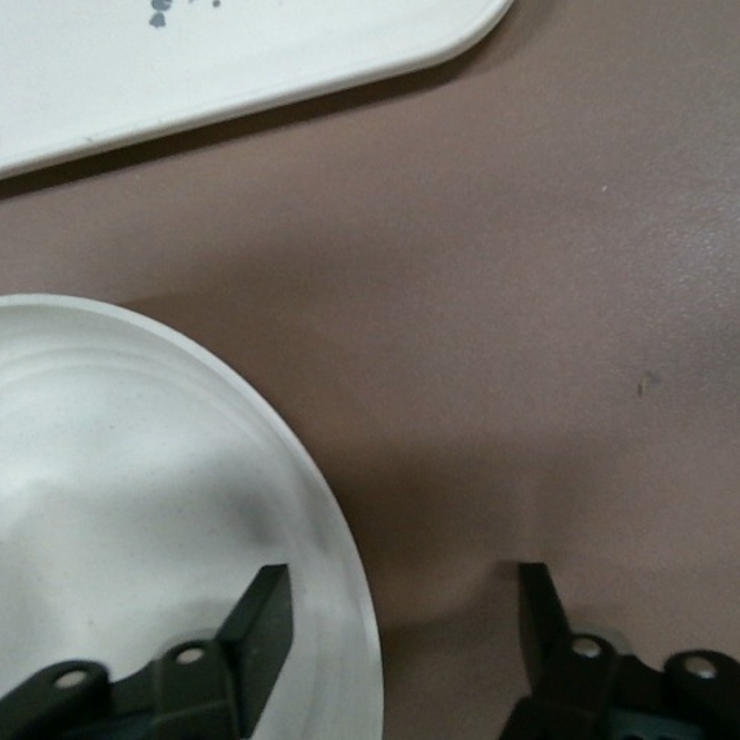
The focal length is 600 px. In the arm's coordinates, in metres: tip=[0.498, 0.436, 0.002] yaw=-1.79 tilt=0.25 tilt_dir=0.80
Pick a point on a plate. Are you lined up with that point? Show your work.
Plate: pixel (100, 494)
Spot straight below the gripper: (404, 589)
Gap right in the image ≈ -0.087 m
Gap up in the image ≈ 0.025 m
Image right, in the arm's axes = (cos(yaw), sin(yaw)) = (cos(-1.79), sin(-1.79)) = (-0.217, -0.976)
Image up, in the arm's axes = (-sin(yaw), cos(yaw)) = (0.976, -0.217)
Move = gap right × image right + gap up × image up = -0.087 × (-0.217, -0.976) + 0.025 × (0.976, -0.217) = (0.043, 0.079) m
Goal = tip + move = (0.498, 0.436) + (0.043, 0.079) = (0.541, 0.515) m
Length of the move = √(0.043² + 0.079²) = 0.090 m
Lined up (within 0.02 m)? 0.090 ≥ 0.02, so no
